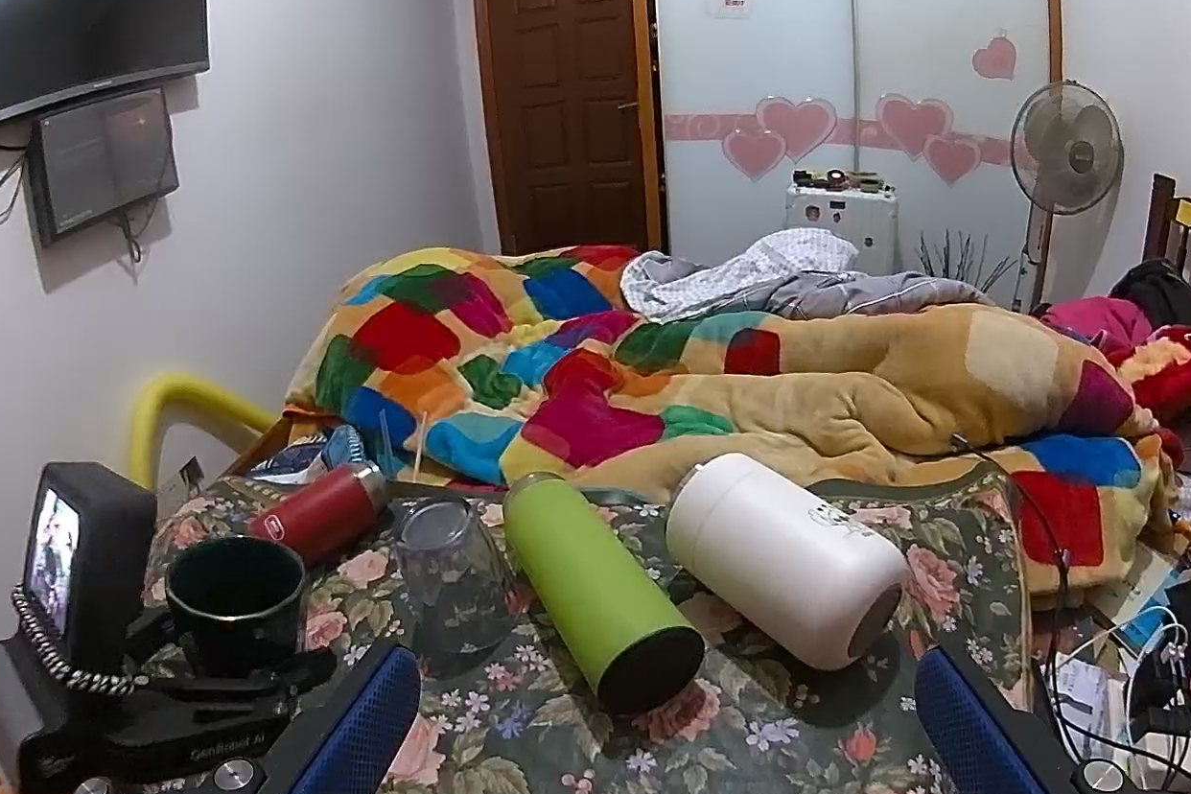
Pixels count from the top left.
Query: If one arm comes in from the left edge of the photo and another from the right, which arm is farther from the white bottle at x=786, y=559, right or left?
Result: left
Query: Rotate the picture so its right edge becomes the top. Is the red bottle at x=321, y=510 now above or below the white bottle at x=786, y=559?
Result: below
Query: If only the right half of the picture were kept, would the red bottle at x=321, y=510 be cropped out?
Result: yes
